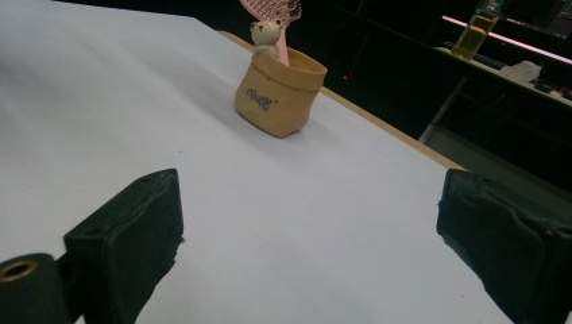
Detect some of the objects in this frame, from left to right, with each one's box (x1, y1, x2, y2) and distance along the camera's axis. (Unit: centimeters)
tan fabric pot: [235, 49, 326, 138], 29.1 cm
small bear figurine: [250, 20, 283, 58], 27.8 cm
bottle with yellow liquid: [451, 0, 503, 61], 102.3 cm
crumpled white tissue: [499, 61, 541, 84], 101.9 cm

